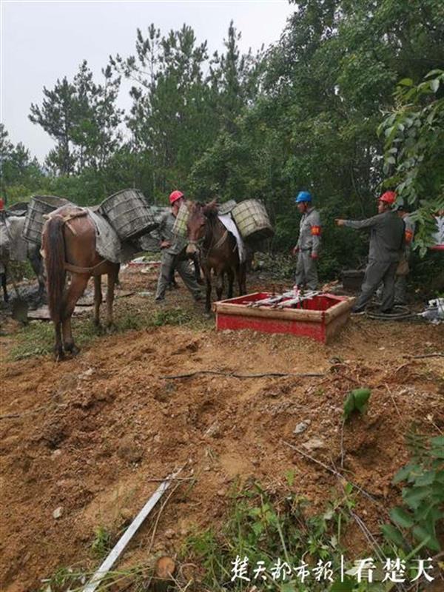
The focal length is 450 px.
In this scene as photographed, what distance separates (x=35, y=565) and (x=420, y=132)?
10.3 ft

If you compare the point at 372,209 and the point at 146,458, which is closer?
the point at 146,458

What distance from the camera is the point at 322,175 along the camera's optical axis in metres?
11.2

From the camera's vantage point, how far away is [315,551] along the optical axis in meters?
2.25

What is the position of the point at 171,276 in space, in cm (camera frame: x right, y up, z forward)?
(-104, 40, 920)

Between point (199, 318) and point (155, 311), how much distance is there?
0.98 metres

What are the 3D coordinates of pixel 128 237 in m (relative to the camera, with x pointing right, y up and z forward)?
(-1.36, 0.84, 6.51)

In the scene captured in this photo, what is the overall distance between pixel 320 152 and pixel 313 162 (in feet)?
0.83

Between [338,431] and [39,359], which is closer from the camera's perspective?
[338,431]

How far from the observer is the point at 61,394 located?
4.09 meters

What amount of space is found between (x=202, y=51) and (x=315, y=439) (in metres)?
22.2

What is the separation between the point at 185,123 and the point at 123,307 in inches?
452

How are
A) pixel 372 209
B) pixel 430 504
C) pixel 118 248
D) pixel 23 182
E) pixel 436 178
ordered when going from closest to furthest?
pixel 430 504
pixel 436 178
pixel 118 248
pixel 372 209
pixel 23 182

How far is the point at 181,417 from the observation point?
3457 mm

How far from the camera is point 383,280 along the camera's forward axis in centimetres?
730

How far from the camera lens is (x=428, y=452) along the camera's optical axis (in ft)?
7.16

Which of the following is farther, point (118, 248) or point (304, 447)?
point (118, 248)

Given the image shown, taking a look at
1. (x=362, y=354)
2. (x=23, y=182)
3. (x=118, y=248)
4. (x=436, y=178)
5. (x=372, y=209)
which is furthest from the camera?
(x=23, y=182)

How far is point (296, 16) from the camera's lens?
10945 mm

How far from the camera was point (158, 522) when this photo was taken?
254 cm

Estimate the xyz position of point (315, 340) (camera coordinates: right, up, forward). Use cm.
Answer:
(101, -49, 487)

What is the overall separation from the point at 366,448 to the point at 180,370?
6.84 feet

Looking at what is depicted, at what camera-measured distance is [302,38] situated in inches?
424
